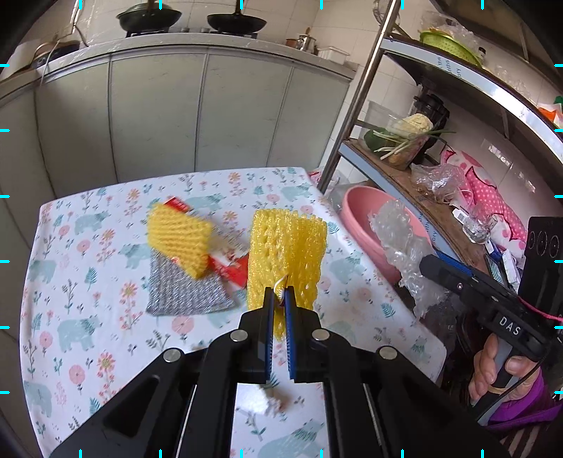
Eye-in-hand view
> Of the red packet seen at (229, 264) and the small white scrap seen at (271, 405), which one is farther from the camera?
the red packet
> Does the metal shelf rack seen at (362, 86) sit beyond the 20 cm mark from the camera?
yes
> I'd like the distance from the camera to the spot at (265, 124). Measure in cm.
approx. 96.6 cm
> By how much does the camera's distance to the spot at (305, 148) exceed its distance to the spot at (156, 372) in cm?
approx. 112.8 cm
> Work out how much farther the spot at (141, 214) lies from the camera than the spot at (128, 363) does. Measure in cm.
approx. 12.2 cm
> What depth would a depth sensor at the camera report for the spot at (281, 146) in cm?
approx. 110.5 cm
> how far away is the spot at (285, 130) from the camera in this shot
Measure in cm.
approx. 103.8 cm
